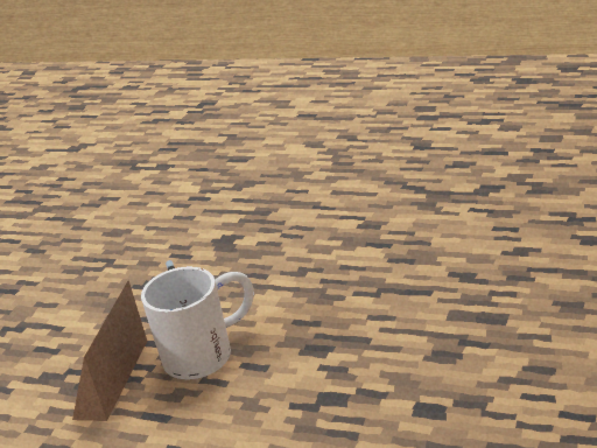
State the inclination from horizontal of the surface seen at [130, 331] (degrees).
90°.
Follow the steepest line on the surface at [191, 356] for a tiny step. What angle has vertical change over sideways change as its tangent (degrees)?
89°.
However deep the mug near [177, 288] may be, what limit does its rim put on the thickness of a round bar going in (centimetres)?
6.6 centimeters.
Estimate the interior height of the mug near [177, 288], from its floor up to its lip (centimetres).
8.4 centimeters.
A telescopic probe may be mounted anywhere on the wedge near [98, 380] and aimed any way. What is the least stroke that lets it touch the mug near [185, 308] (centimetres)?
2.6 centimeters.
